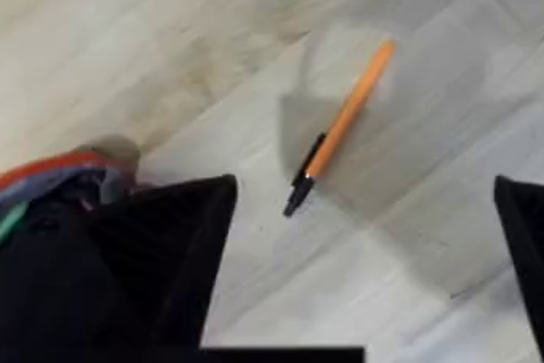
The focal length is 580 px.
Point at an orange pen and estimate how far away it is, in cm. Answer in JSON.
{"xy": [325, 145], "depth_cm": 41.4}
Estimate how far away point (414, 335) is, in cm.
42.5
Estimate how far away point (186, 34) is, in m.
0.423
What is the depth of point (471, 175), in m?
0.420
